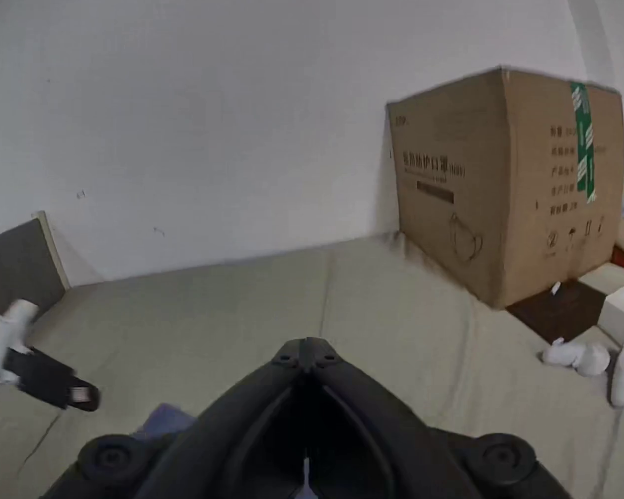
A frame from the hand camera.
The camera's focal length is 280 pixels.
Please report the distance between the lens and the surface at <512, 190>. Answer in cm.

42.8 cm

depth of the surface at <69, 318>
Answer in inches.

28.3 in

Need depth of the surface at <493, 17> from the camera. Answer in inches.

30.9 in

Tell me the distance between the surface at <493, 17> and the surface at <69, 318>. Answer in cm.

207.7 cm

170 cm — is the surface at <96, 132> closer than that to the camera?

Yes

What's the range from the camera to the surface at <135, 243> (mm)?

981 mm

